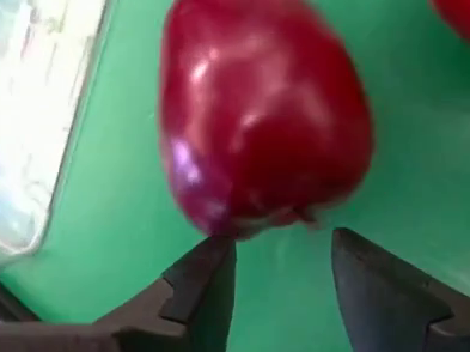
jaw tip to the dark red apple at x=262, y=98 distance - 42 millimetres.
